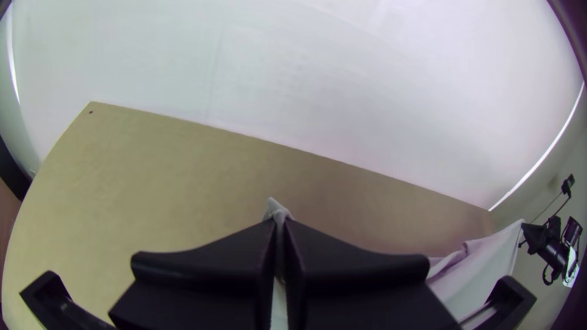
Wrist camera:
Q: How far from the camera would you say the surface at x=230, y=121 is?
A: Looks like 29.1 centimeters.
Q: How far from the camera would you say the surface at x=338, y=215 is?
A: Looks like 25.9 centimeters.
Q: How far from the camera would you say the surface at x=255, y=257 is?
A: Looks like 5.1 centimeters.
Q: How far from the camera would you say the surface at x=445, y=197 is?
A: Looks like 39.4 centimeters.
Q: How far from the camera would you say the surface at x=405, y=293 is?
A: Looks like 3.6 centimeters.
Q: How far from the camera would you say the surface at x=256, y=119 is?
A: Looks like 28.9 centimeters.
